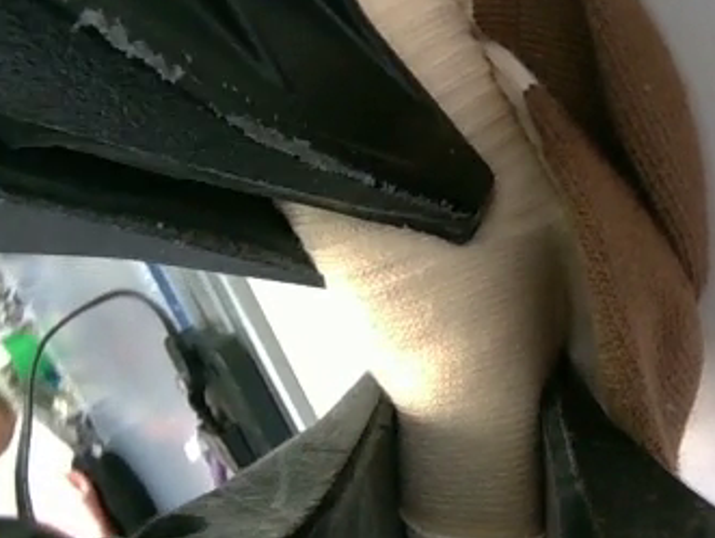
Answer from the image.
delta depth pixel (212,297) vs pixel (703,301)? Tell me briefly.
Close to 7.6 in.

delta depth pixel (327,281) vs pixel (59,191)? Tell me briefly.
Close to 1.1 in.

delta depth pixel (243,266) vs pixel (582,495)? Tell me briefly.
Close to 1.0 in.

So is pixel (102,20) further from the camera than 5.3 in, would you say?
no

